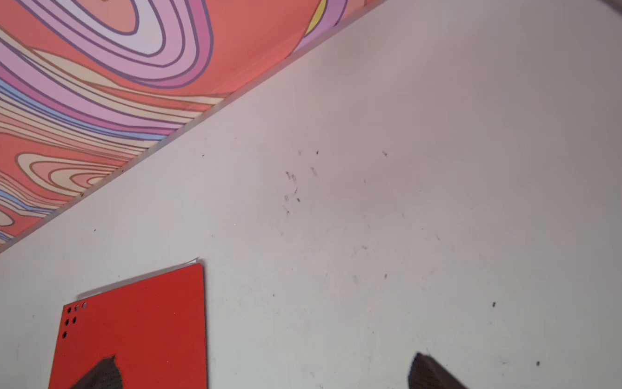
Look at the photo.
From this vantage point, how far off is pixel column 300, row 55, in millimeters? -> 427 mm
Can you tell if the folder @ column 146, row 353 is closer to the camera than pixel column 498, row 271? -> no
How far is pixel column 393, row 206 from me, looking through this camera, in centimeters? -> 30.1 cm
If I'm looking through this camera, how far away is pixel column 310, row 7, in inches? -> 16.0 in
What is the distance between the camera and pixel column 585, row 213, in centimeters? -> 25.2 cm
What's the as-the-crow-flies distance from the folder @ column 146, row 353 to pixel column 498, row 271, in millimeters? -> 354 mm
